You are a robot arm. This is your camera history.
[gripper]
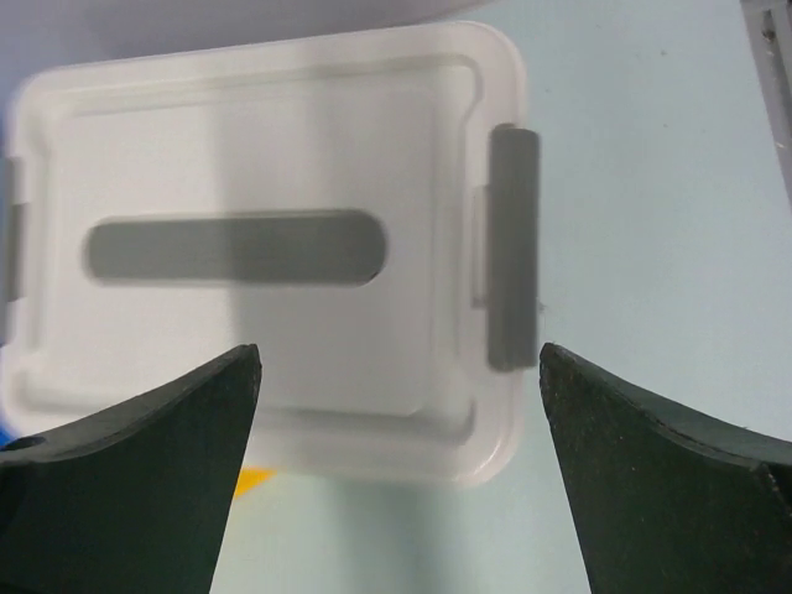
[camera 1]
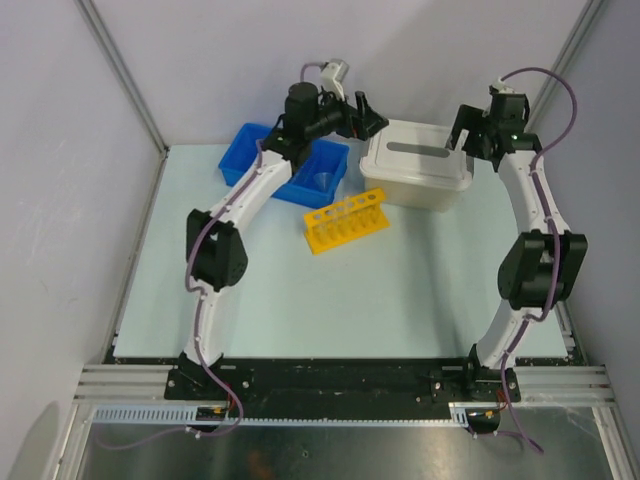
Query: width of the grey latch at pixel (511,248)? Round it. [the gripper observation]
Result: 0.02 metres
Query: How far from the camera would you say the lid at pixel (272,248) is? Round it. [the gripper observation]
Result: 0.24 metres
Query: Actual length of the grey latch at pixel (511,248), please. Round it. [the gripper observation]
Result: 0.11 metres
